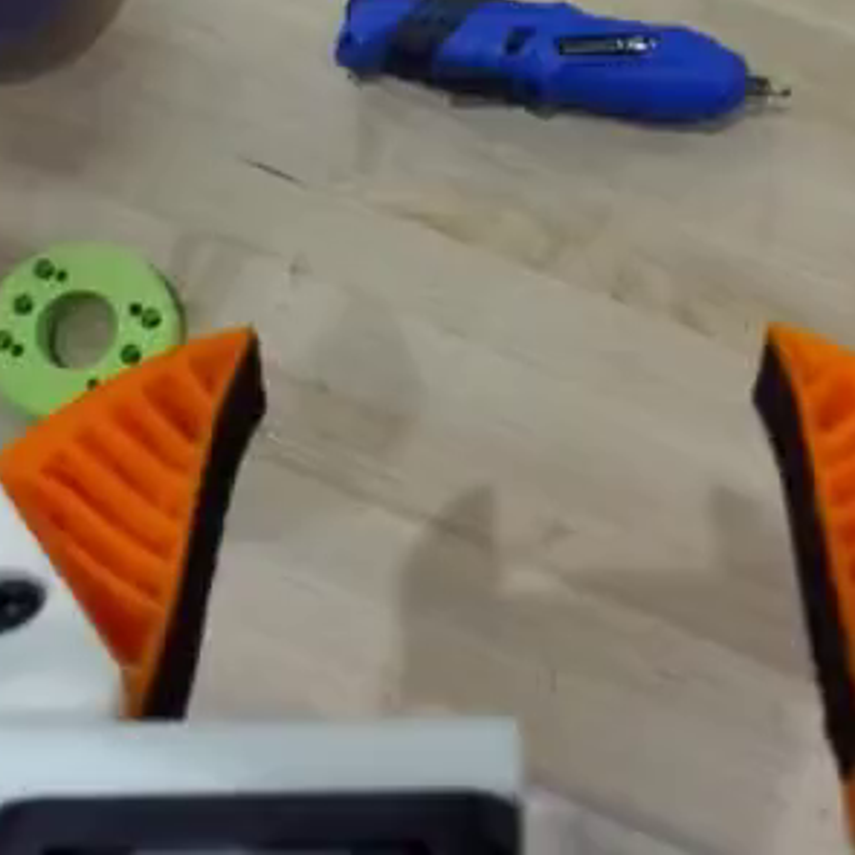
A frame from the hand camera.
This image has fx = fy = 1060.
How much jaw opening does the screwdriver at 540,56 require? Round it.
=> 5 centimetres or so.
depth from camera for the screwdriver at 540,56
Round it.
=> I'd estimate 52 centimetres.
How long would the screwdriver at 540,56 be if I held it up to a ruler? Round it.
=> 23 centimetres.
